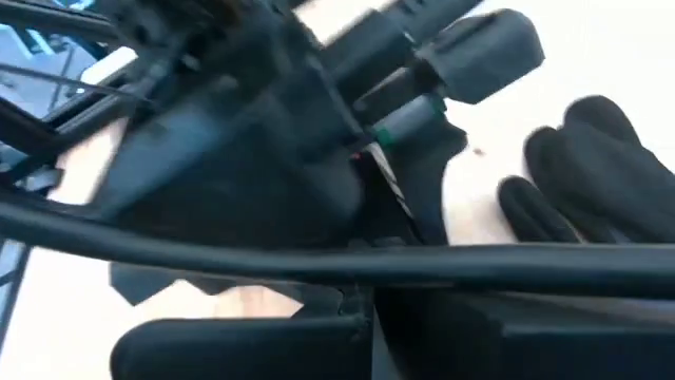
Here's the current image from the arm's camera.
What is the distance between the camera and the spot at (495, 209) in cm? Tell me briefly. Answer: Somewhere near 18.3cm.
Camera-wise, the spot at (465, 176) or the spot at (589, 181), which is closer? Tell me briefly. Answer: Looks like the spot at (589, 181).
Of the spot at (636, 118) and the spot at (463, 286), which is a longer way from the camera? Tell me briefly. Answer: The spot at (636, 118) is more distant.
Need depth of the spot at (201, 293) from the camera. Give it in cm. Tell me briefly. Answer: Approximately 23.1cm.
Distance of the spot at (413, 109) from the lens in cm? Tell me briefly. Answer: 12.2cm.
